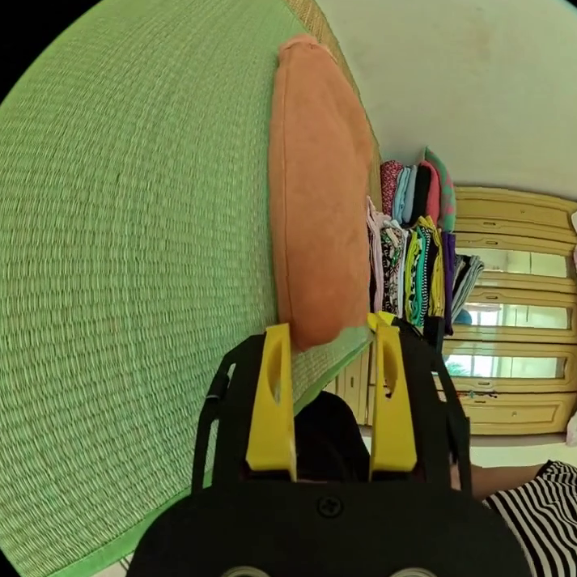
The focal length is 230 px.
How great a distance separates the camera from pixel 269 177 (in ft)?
0.80

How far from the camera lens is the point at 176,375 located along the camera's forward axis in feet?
0.45

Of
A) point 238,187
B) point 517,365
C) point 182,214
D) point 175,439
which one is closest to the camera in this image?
point 175,439

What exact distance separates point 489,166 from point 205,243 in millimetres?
1902

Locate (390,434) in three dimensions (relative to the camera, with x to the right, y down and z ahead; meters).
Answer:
(0.032, 0.047, 0.058)

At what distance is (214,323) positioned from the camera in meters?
0.18

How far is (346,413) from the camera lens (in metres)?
0.41

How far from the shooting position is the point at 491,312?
125.2 cm

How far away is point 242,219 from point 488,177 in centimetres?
196.9

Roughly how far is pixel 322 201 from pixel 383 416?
0.21 m

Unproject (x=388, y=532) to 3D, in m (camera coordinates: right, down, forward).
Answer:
(0.020, 0.054, 0.028)

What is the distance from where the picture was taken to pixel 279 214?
0.747ft

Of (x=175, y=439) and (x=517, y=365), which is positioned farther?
(x=517, y=365)

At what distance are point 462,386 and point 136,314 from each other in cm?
198.0

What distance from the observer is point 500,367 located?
1.17m

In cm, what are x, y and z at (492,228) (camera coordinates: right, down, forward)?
(147.3, -54.1, 124.7)

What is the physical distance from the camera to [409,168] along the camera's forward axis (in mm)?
1166

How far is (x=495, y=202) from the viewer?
1.24m

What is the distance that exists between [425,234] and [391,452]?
913mm

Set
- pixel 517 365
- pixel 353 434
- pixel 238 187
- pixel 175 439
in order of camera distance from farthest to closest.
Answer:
pixel 517 365, pixel 353 434, pixel 238 187, pixel 175 439

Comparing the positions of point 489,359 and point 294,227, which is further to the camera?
point 489,359

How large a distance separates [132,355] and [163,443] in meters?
0.06

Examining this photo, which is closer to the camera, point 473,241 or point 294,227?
point 294,227
